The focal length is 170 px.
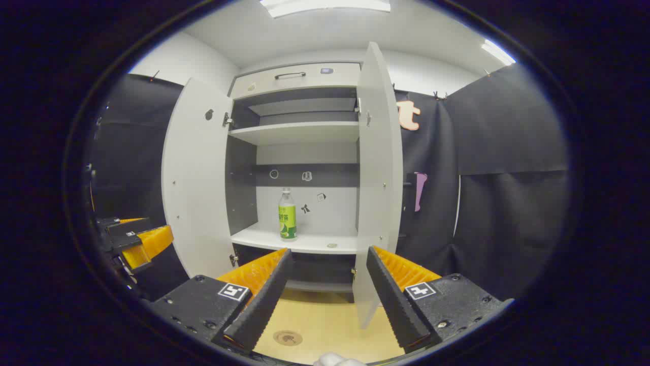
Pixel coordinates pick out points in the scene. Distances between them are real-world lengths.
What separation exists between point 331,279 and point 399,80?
1578mm

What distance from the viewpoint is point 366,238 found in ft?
1.208

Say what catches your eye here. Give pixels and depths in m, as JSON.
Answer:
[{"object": "bottle", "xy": [287, 215], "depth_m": 0.552}]

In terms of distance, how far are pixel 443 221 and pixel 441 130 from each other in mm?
741

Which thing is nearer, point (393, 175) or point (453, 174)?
point (393, 175)

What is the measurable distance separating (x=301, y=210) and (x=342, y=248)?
1.069 feet

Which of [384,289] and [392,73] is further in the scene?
[392,73]

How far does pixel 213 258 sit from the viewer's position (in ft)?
1.325

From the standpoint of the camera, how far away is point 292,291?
0.636m

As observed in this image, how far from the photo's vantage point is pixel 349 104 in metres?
0.631

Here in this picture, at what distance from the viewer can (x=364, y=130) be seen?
41.2cm

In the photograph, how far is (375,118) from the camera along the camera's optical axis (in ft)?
0.957

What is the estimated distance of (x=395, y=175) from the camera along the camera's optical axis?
21.8 centimetres

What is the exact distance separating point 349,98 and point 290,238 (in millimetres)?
648

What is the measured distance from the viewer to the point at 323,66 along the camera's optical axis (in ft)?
1.440

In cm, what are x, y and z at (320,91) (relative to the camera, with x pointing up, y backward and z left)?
(38.7, -49.3, 1.9)

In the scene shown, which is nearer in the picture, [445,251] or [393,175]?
[393,175]

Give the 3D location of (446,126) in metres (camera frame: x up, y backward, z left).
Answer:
(0.498, -0.871, -0.887)
